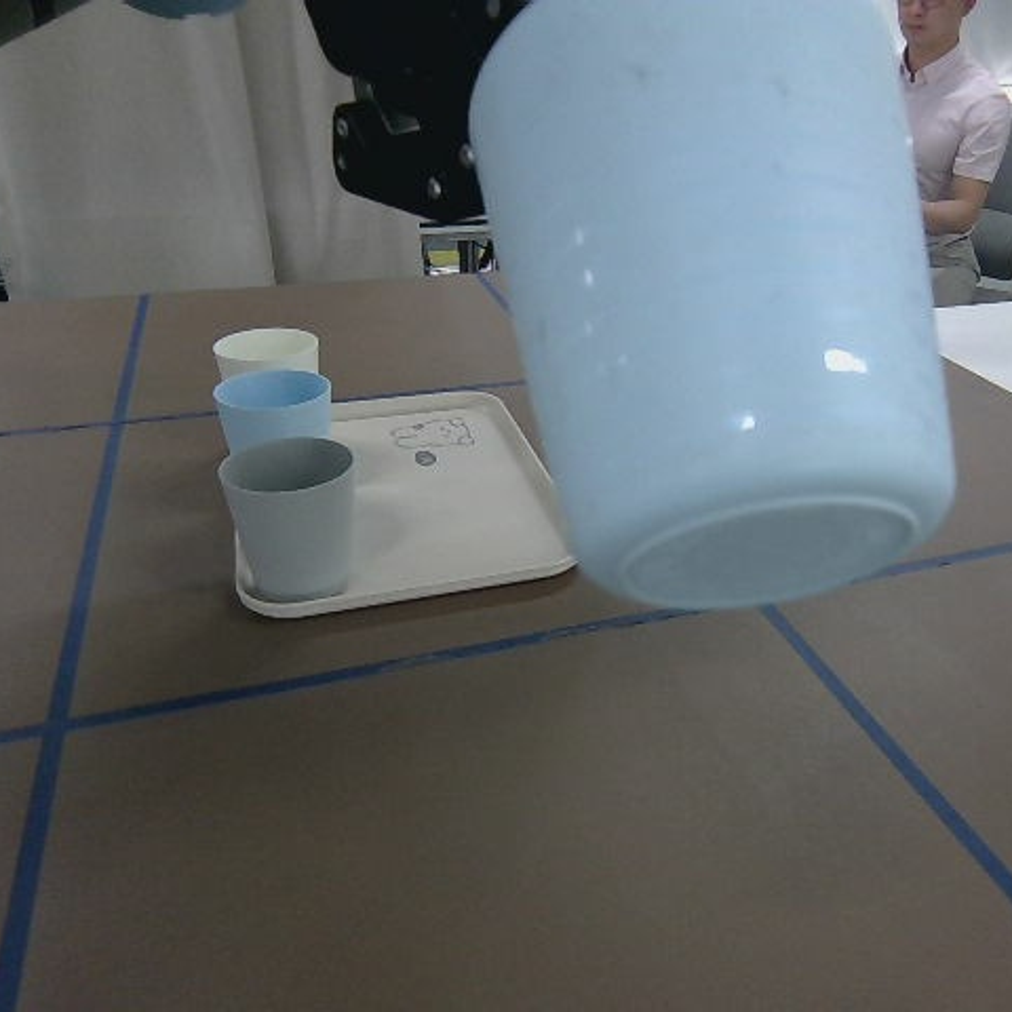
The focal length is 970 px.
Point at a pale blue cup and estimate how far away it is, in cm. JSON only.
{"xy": [268, 405], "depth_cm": 70.3}
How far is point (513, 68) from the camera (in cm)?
20.2
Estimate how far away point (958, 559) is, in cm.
66.4
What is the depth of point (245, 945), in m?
0.386
